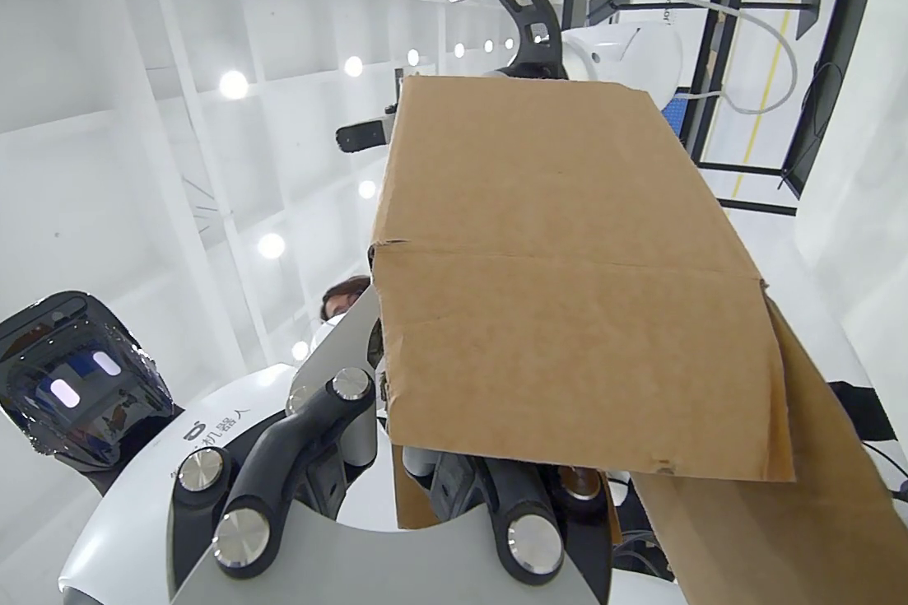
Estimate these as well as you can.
Question: Before the grasp: does the cardboard at (561, 276) fit within a 100 mm grip aperture? Answer yes or no.
Answer: Yes.

